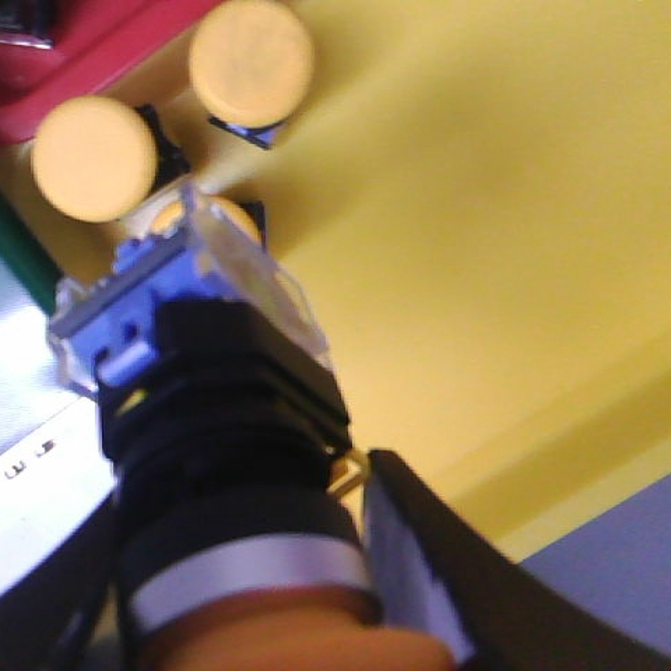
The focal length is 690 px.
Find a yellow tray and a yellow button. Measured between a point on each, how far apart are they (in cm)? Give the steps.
Yellow tray: at (484, 188), depth ~ 28.7 cm
Yellow button: at (252, 56), depth ~ 21.0 cm
Offset across the image ~ 9.9 cm
Depth offset = 28.7 - 21.0 = 7.7 cm
Distance = sqrt(offset across the image**2 + depth offset**2) = sqrt(9.9**2 + 7.7**2) = 12.5 cm
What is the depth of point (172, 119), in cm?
28.5
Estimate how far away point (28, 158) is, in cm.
27.0
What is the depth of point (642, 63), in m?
0.277
